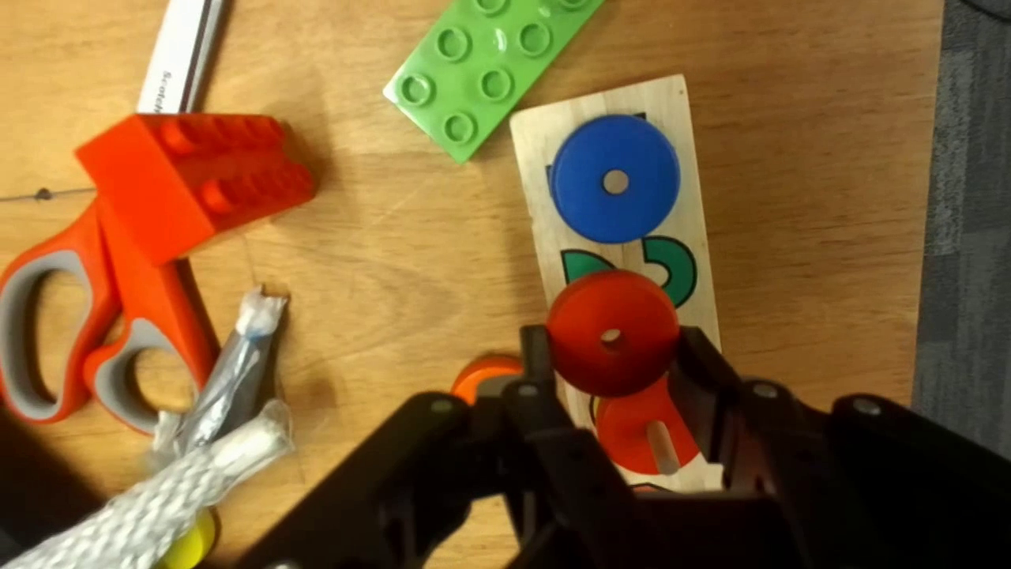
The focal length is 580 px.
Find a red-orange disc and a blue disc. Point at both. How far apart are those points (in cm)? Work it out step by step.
Red-orange disc: at (612, 318), depth: about 16.0 cm
Blue disc: at (616, 143), depth: about 17.0 cm
Offset across the image: about 5.1 cm
Depth offset = 17.0 - 16.0 = 1.0 cm
Distance = sqrt(offset across the image^2 + depth offset^2) = sqrt(5.1^2 + 1.0^2) = 5.2 cm
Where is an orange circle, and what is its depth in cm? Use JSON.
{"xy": [626, 413], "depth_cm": 18.2}
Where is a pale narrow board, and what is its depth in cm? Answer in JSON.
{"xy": [542, 125], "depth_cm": 18.4}
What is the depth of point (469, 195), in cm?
19.6
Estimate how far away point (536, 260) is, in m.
0.201
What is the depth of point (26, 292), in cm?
20.8
